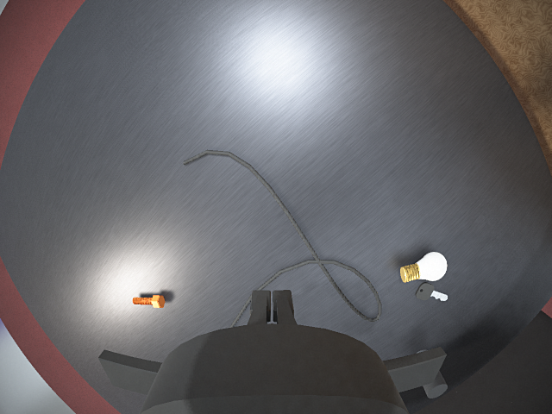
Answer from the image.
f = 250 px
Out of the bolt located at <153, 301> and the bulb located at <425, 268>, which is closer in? bulb
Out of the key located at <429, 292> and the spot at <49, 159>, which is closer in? key located at <429, 292>
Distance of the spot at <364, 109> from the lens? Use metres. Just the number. 0.215
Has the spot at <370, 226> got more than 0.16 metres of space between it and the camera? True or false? true
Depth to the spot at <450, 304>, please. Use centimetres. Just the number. 23.7
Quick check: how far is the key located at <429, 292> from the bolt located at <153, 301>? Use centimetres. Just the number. 32.5
